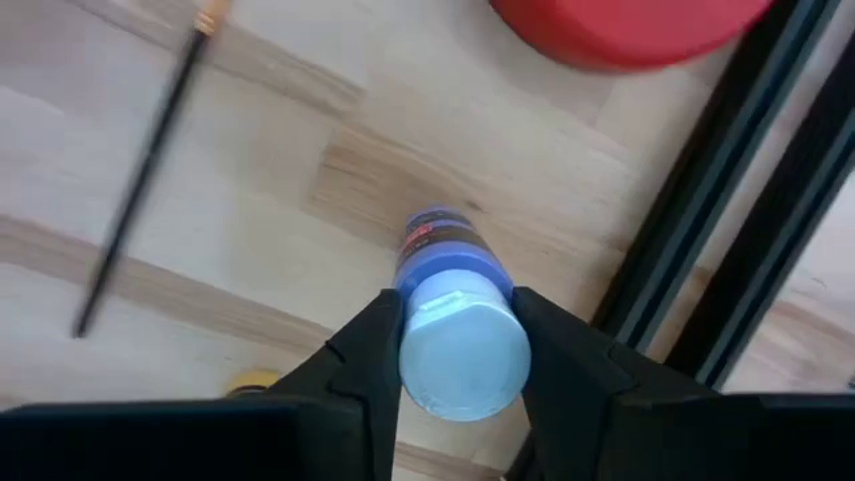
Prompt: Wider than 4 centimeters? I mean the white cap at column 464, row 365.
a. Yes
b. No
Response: b

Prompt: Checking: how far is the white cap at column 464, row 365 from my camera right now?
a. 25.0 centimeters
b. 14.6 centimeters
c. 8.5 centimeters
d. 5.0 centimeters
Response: c

